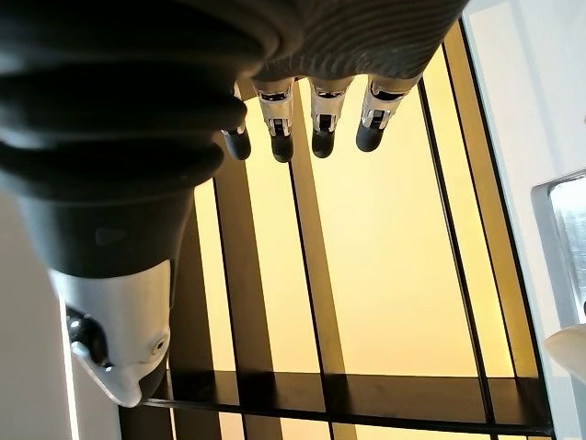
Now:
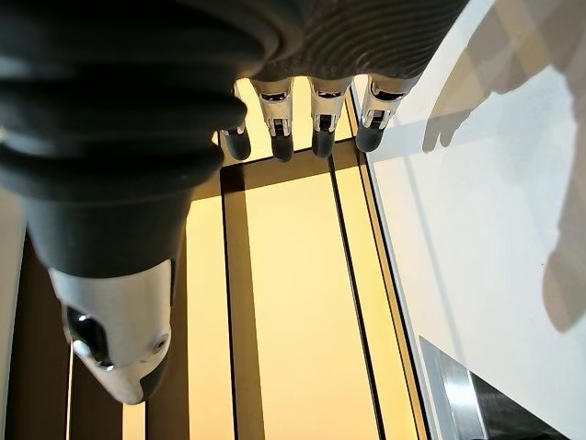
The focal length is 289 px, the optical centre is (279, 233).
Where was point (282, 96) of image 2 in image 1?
on the gripper
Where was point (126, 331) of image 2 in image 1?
on the gripper
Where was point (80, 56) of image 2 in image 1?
on the gripper
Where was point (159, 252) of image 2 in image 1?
on the gripper
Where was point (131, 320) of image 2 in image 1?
on the gripper
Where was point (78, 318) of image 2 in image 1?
on the gripper
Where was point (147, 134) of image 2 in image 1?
on the gripper
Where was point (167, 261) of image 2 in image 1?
on the gripper
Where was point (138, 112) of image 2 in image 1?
on the gripper
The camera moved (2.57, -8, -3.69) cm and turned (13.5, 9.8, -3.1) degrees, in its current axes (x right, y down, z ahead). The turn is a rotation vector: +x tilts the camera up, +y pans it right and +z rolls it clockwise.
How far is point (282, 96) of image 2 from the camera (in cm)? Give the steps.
In image 1: it moves with the camera, so can't triangulate
Depth ~ 13.4 cm
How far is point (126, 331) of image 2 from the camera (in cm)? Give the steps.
In image 1: it moves with the camera, so can't triangulate
Depth ~ 7.1 cm
